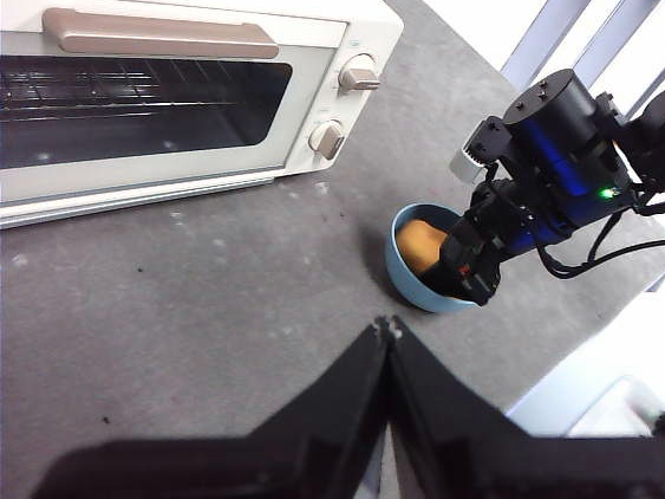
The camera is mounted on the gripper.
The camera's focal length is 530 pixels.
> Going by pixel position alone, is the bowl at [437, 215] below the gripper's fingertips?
No.
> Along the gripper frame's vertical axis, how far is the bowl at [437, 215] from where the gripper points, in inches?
Down: 4.6 inches.
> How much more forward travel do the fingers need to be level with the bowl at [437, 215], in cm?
42.8 centimeters.
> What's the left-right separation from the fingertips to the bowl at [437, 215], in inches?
Right: 2.1 inches.
